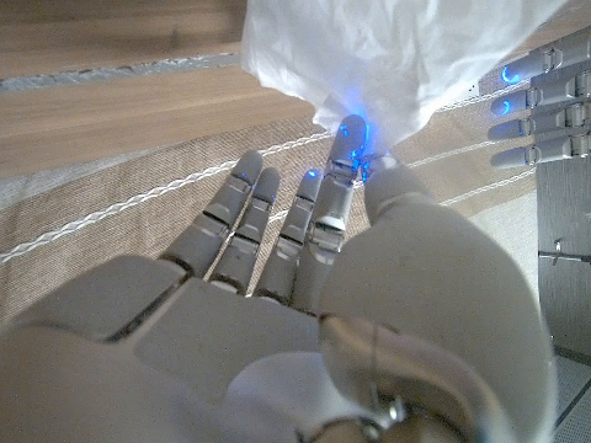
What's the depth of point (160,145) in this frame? Roughly 0.406 meters from the viewpoint.
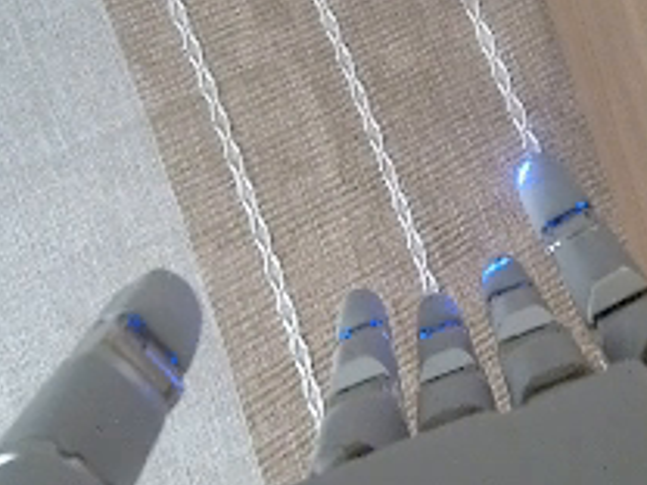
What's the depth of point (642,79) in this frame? Roughly 0.346 meters from the viewpoint.
